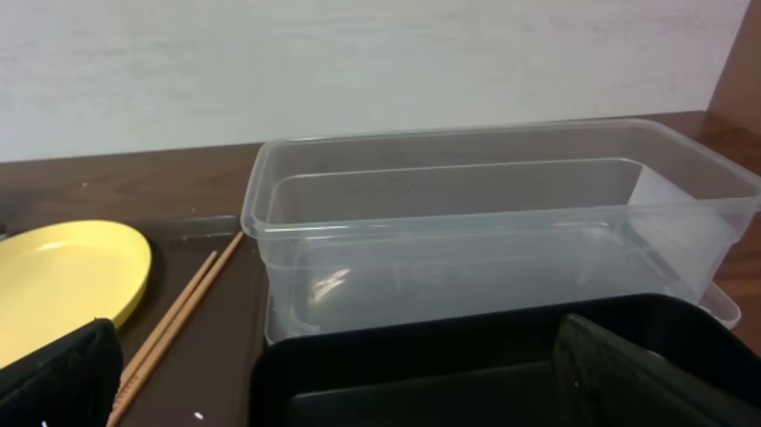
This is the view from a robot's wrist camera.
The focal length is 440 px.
How far are the pincers' tips from the black tray located at (448, 380)?
(A) 0.338 m
(B) 0.201 m
Answer: B
Determine the axial distance between the fingertips and the yellow plate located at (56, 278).
(A) 0.065 m
(B) 0.246 m
(C) 0.127 m
Answer: B
how far sideways is the yellow plate from the tool tip
(A) right 0.241 m
(B) left 0.241 m
Answer: B
